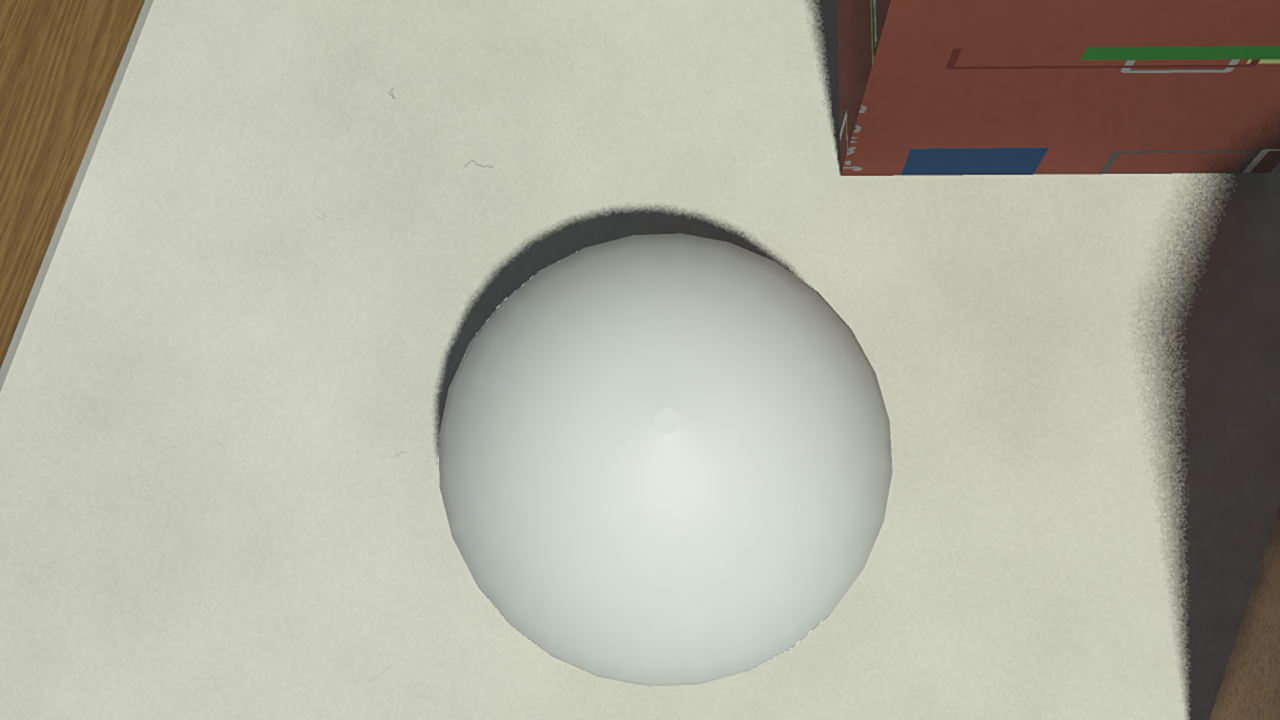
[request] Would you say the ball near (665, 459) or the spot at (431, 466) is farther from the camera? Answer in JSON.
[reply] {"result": "spot at (431, 466)"}
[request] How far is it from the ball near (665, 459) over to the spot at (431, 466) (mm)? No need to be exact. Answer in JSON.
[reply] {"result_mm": 77}
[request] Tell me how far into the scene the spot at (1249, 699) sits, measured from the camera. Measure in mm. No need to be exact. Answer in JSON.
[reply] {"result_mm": 379}
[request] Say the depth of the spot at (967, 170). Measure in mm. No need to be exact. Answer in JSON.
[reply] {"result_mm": 416}
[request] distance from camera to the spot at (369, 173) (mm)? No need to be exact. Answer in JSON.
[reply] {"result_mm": 420}
